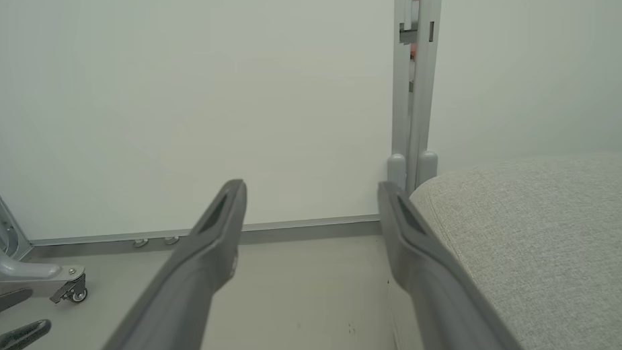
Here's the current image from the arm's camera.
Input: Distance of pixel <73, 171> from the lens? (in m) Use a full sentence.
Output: The depth of pixel <73, 171> is 0.704 metres.
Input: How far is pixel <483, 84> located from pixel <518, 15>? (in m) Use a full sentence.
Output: Measured in 3D, the distance from pixel <483, 84> to pixel <518, 15> is 0.127 metres.
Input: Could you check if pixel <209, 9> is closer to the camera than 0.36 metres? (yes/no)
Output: no
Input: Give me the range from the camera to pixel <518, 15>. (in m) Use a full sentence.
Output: In camera coordinates, pixel <518, 15> has a depth of 0.562 metres.
